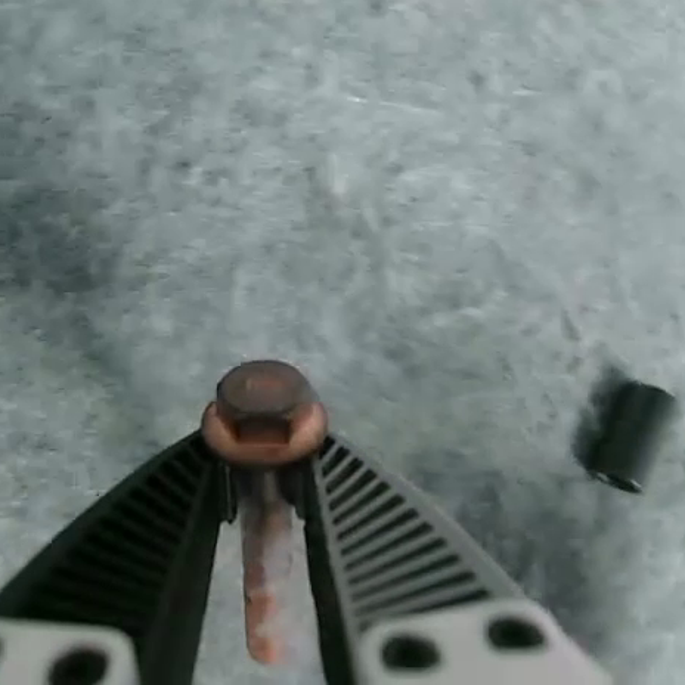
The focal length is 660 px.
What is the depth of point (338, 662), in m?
0.08
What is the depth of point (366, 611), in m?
0.08
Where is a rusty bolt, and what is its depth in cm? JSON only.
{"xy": [262, 414], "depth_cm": 11.2}
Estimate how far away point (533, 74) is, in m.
0.23
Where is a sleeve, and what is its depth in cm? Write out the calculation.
Pixel: (626, 436)
Edge pixels: (609, 485), (649, 385)
Span in pixels = √((649 − 609)² + (485 − 385)²) = 108 px
Actual span ≈ 3.6 cm
Depth = focal length × actual span / span in pixels = 660 × 3.6 / 108 = 22.0 cm
